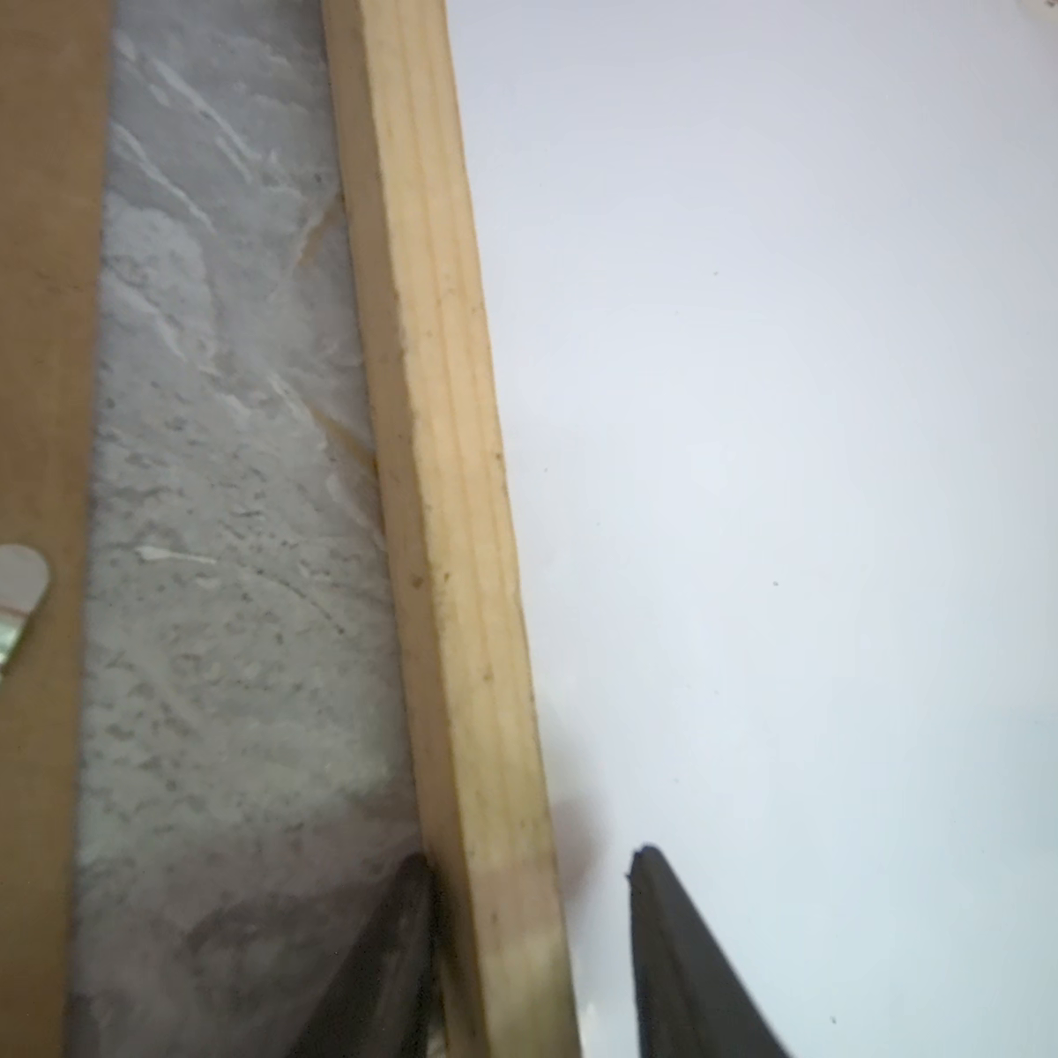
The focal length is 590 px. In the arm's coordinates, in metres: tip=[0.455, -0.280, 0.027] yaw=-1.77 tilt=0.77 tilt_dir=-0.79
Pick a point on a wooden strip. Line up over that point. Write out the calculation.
Wooden strip: pixel (482, 799)
Going straight down, the gripper lands at: (529, 885)
Gap right in the image ≈ -0.012 m
Gap up in the image ≈ 0.016 m
Image right, in the arm's axes = (cos(yaw), sin(yaw)) = (cos(-1.77), sin(-1.77)) = (-0.198, -0.980)
Image up, in the arm's axes = (-sin(yaw), cos(yaw)) = (0.980, -0.198)
Move = gap right * image right + gap up * image up = -0.012 * (-0.198, -0.980) + 0.016 * (0.980, -0.198) = (0.018, 0.009) m
Target = tip + move = (0.455, -0.280) + (0.018, 0.009) = (0.473, -0.271) m
Length of the move = sqrt(0.018^2 + 0.009^2) = 0.02012 m
Lined up before the move (within 0.02 m)? 0.02012 >= 0.02, so no
